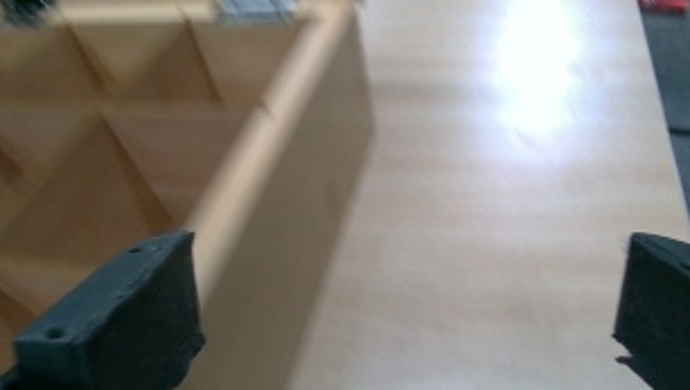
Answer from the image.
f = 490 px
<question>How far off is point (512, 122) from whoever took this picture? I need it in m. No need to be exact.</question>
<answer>I'd say 0.24 m.</answer>
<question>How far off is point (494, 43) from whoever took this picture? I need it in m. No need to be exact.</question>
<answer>I'd say 0.28 m.</answer>
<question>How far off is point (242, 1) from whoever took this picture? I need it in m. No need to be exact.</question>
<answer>I'd say 0.25 m.</answer>
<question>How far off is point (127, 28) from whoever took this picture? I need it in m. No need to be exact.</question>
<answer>I'd say 0.26 m.</answer>
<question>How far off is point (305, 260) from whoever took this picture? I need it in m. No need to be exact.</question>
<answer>I'd say 0.19 m.</answer>
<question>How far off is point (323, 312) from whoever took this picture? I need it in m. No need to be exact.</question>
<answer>I'd say 0.19 m.</answer>
